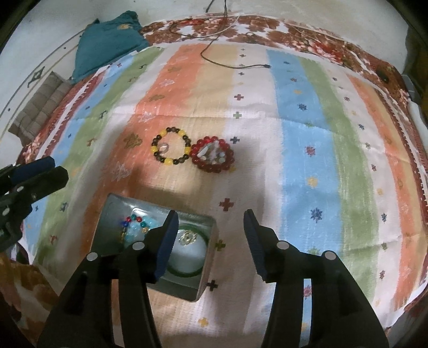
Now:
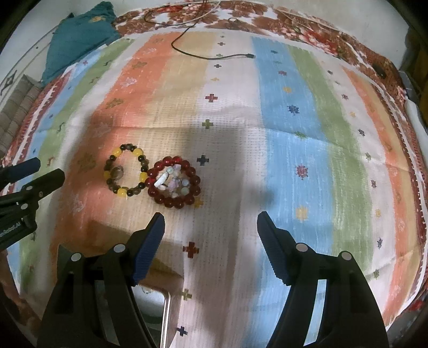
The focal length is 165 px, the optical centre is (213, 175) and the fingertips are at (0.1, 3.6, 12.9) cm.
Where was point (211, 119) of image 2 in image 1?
[240, 112]
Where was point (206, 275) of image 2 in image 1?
[239, 225]
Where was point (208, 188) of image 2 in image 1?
[240, 159]
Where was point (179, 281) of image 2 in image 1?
[216, 232]
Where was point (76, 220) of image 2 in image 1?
[120, 185]
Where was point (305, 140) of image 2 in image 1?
[312, 128]
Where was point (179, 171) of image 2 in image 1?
[217, 146]
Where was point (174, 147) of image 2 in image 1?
[212, 131]
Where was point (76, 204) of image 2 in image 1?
[122, 172]
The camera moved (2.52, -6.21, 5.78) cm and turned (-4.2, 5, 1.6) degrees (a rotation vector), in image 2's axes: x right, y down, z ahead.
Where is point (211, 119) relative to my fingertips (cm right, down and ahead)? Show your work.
In image 1: (240, 112)
Lens distortion: too large to triangulate
Depth by eye ≈ 23.6 cm
Right of the camera ≈ -0.3 cm
Down from the camera ≈ -8.3 cm
From the fingertips = (right, down, depth) - fingertips = (-0.3, -8.3, 23.6) - (0.1, 3.6, 12.9) = (-0.4, -11.9, 10.7) cm
Would the fingertips close on that exact spot? no
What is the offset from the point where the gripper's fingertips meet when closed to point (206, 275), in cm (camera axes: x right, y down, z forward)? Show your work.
In image 1: (239, 225)
Lens distortion: too large to triangulate
Depth by eye ≈ 16.3 cm
Right of the camera ≈ -0.8 cm
Down from the camera ≈ 11.4 cm
From the fingertips = (right, down, depth) - fingertips = (-0.8, 11.4, 16.3) - (0.1, 3.6, 12.9) = (-0.9, 7.8, 3.4) cm
Would the fingertips close on that exact spot? no
